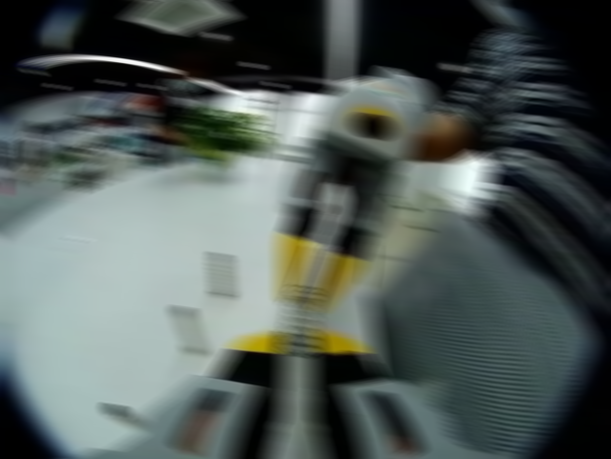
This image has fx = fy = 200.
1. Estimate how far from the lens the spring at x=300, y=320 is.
approx. 4.7 inches
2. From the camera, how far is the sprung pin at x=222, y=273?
approx. 8.4 inches
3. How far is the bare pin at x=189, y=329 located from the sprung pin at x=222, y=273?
approx. 3.4 inches
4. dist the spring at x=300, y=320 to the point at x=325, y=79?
approx. 187.8 inches
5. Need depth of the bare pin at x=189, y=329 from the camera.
approx. 5.4 inches
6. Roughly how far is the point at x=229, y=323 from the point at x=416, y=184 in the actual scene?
approx. 176.3 inches
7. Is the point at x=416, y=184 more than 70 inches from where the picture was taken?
yes
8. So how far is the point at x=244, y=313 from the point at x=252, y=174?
approx. 35.0 inches
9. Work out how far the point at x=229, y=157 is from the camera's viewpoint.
approx. 29.0 inches
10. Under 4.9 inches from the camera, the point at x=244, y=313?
no
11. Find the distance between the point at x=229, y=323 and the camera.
approx. 7.6 inches
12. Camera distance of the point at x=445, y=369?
approx. 5.0 inches
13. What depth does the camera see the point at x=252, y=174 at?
approx. 38.6 inches
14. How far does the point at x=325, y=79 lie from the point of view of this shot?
approx. 133.1 inches
